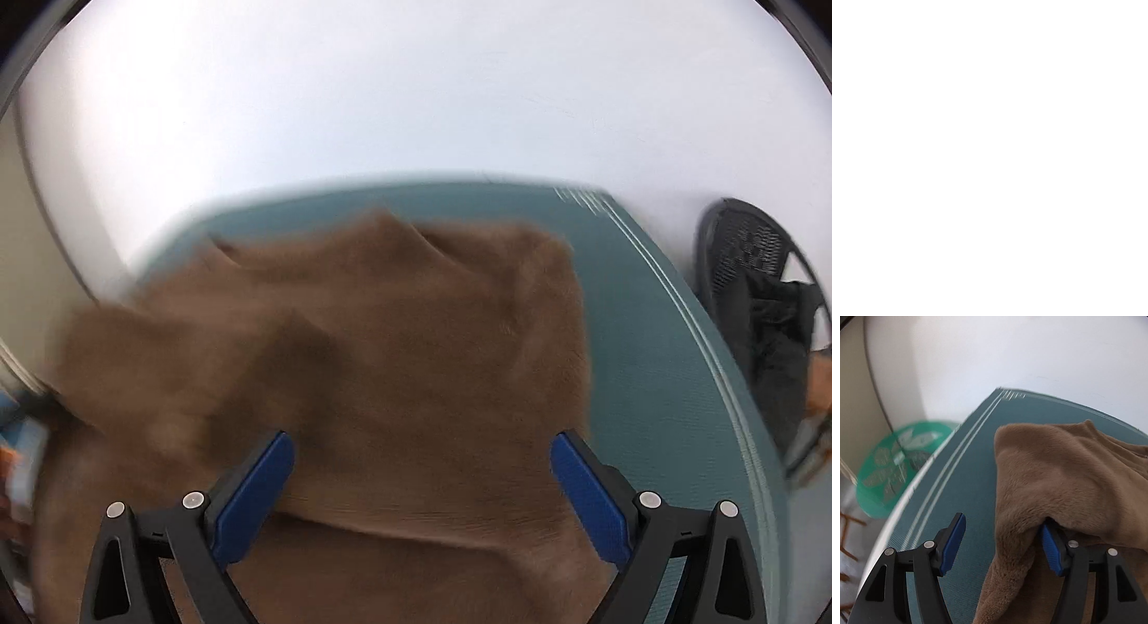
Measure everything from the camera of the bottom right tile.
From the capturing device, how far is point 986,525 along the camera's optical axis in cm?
14.6

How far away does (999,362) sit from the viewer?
378 mm

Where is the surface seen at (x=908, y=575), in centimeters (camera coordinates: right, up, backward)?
(-9.3, -10.9, -10.4)

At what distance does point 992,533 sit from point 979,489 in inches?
2.21

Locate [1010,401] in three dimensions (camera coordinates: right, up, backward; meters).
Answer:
(0.042, 0.182, -0.355)

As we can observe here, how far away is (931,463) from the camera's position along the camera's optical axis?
0.208m

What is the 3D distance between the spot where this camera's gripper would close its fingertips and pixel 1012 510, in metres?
0.032

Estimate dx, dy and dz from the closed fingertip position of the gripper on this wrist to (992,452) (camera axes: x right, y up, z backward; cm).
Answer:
(-0.9, 6.7, -9.0)

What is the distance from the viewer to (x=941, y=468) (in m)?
0.200

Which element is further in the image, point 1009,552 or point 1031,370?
point 1031,370

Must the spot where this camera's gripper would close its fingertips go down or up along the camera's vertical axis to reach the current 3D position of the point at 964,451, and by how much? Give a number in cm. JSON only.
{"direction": "up", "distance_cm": 7.0}

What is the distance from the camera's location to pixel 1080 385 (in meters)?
0.353

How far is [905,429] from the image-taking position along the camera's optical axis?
0.586m

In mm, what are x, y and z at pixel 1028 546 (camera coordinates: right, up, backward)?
(25, -57, -96)

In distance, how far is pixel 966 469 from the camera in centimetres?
19.8

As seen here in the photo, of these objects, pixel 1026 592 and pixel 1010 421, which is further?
pixel 1010 421

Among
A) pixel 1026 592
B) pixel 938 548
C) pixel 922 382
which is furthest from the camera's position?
pixel 922 382

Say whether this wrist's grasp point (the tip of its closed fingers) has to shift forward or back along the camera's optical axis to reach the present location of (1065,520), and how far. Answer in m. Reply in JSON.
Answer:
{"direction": "back", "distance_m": 0.042}

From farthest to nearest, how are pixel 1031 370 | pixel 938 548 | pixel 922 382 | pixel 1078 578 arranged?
1. pixel 922 382
2. pixel 1031 370
3. pixel 938 548
4. pixel 1078 578

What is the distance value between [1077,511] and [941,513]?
5.47 inches

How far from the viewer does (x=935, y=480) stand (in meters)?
0.187

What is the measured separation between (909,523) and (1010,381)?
481 mm

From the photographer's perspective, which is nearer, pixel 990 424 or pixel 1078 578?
pixel 1078 578

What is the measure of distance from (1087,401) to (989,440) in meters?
0.401

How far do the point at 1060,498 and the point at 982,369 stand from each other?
48.9 cm

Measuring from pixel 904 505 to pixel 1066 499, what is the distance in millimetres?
185

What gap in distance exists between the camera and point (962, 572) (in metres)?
0.112
